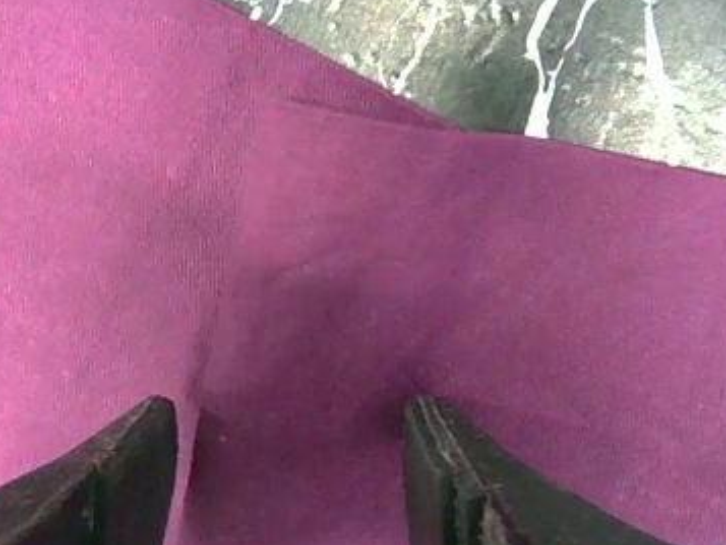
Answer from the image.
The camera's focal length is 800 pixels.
Q1. Compute the depth of the spot at 480,503 in camera coordinates. No need to be exact.
A1. 90 mm.

Q2. Estimate depth: the spot at 399,480. No need to be exact.
A2. 155 mm.

Q3. Looking at this photo, what's the depth of the spot at 482,336? No need to be exact.
A3. 146 mm.

Q4. how far away is the spot at 316,385 from the spot at 560,104
No need to be exact.
A4. 67 mm.

Q5. How far does the camera sit from the spot at 474,251? No need to be exact.
A5. 142 mm.

